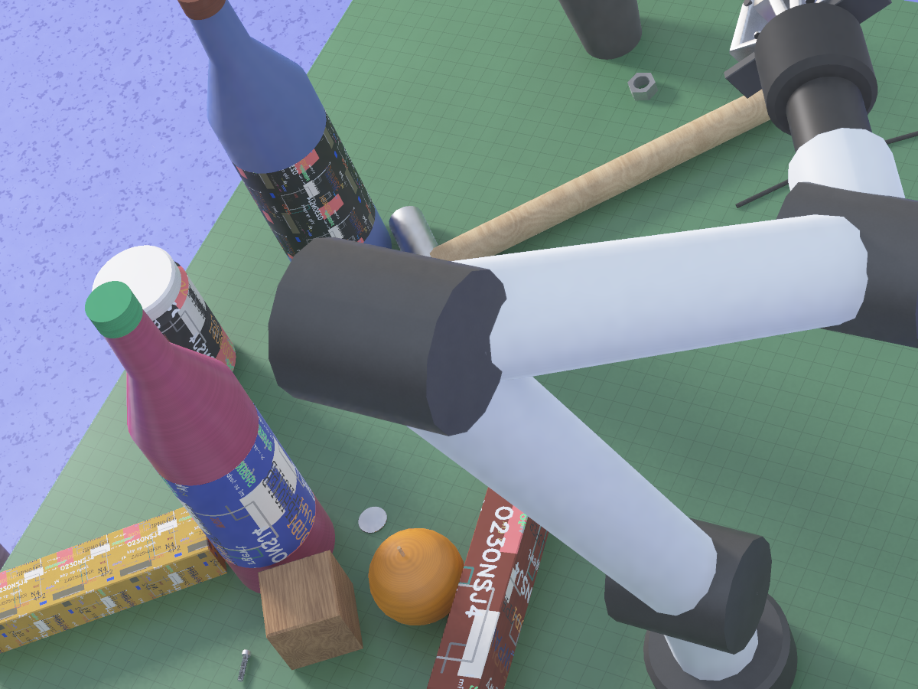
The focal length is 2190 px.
Between point (721, 626) and the nut near (642, 81), the one closer to the camera is point (721, 626).
In this photo, of the hammer near (582, 187) and point (804, 78), the one closer to the camera is point (804, 78).
The camera sees the coin near (372, 520) at a depth of 1.52 m.
From the viewpoint of this photo, the bolt near (243, 664) is 1.48 m away.
Taking depth into account, the coin near (372, 520) and the bolt near (243, 664) are 0.13 m apart.
